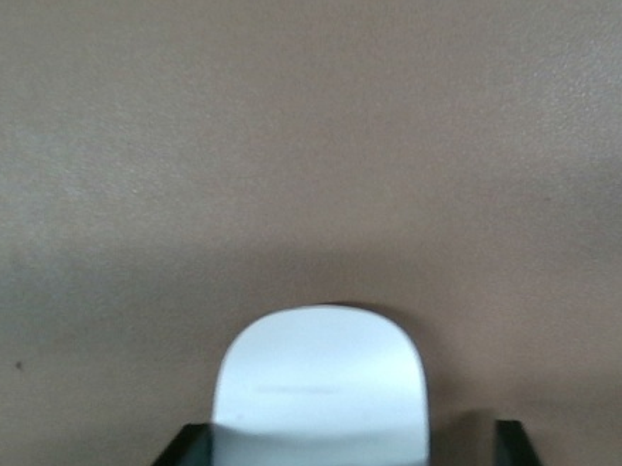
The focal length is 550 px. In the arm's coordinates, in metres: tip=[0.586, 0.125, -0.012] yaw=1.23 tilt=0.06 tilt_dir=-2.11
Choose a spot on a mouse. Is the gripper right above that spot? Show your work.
Mouse: at (323, 410)
Going straight down, the gripper lands at: (355, 438)
Offset right in the picture ≈ -0.005 m
Offset up in the picture ≈ 0.020 m
Picture right, in the arm's axes = (cos(yaw), sin(yaw)) = (cos(1.23), sin(1.23)) = (0.334, 0.942)
Picture up, in the arm's axes = (-sin(yaw), cos(yaw)) = (-0.942, 0.334)
Move = offset right × picture right + offset up × picture up = -0.005 × (0.334, 0.942) + 0.020 × (-0.942, 0.334) = (-0.021, 0.002) m
New position = tip + move = (0.586, 0.125) + (-0.021, 0.002) = (0.565, 0.127) m
Distance to move = √((-0.021)² + 0.002²) = 0.021 m
Lined up (within 0.02 m)? 0.021 ≥ 0.02, so no
